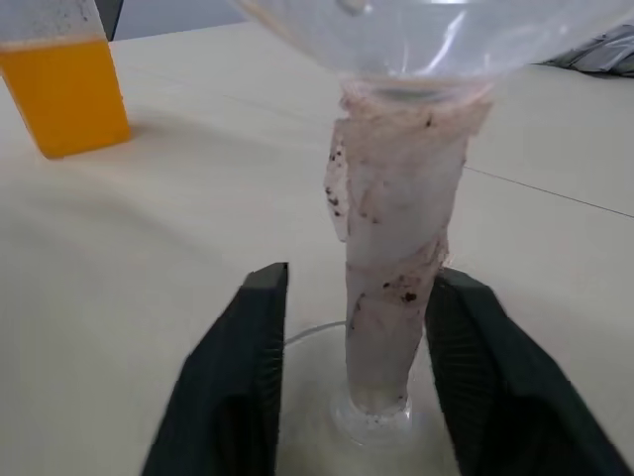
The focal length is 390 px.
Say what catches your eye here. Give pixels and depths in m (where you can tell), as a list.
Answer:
- orange drink [63, 94]
- stem [397, 228]: 0.064 m

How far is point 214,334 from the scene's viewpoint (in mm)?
69

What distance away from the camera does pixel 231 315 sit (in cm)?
7.2

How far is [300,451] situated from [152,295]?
0.073m

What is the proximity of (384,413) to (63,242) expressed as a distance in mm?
143

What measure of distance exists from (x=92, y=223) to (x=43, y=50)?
12.2 centimetres

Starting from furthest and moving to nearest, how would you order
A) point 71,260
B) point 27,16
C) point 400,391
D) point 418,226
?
point 27,16
point 71,260
point 400,391
point 418,226

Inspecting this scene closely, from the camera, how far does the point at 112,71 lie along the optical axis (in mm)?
244

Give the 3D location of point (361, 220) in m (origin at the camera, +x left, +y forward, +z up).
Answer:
(-0.008, 0.066, 0.003)

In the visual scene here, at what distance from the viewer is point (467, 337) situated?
0.069 meters

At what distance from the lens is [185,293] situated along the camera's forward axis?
0.133 m

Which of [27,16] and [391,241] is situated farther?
[27,16]

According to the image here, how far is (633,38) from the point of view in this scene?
373 mm

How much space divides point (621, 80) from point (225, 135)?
39.2cm

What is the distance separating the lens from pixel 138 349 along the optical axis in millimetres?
113

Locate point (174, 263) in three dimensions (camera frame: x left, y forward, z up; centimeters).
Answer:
(5.1, 14.7, -0.9)

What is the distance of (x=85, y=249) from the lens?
0.155 metres

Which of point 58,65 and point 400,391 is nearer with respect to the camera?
point 400,391
